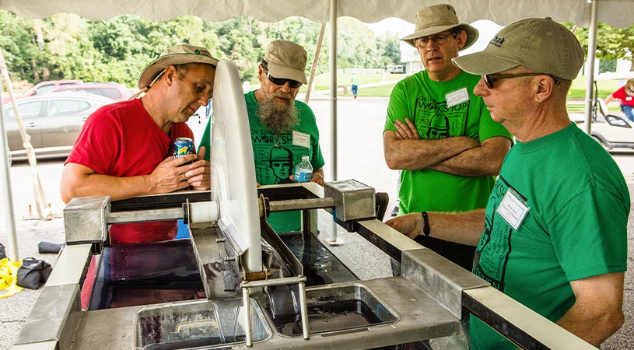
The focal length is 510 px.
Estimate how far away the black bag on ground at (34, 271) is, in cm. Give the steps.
Opposite edges: (17, 271), (51, 271)
Actual size ≈ 27.3 cm
Apparent size = 51 - 17 = 34 px
Depth = focal length * actual size / apparent size = 510 * 27.3 / 34 = 409.5 cm
